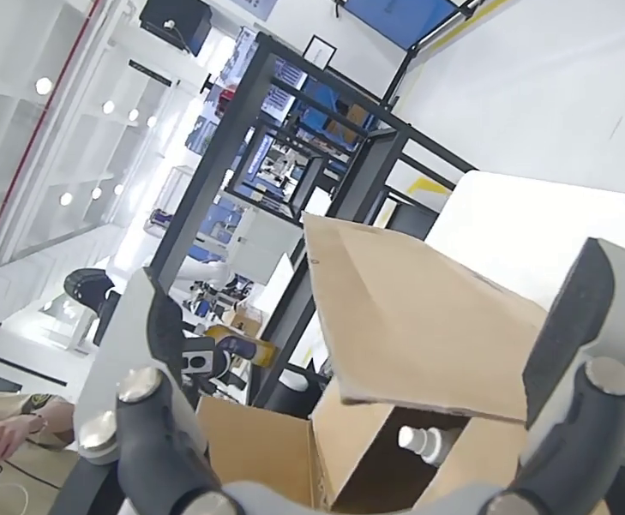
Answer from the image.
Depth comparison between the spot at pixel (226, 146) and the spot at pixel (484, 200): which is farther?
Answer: Looks like the spot at pixel (226, 146).
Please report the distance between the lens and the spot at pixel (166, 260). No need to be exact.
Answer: Approximately 36 inches.
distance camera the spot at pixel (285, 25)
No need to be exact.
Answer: I'd say 159 inches.
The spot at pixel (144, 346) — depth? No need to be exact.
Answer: Around 4 inches.
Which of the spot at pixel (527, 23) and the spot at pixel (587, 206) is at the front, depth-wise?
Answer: It's the spot at pixel (587, 206).
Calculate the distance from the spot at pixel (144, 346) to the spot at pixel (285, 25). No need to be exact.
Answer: It's about 180 inches.
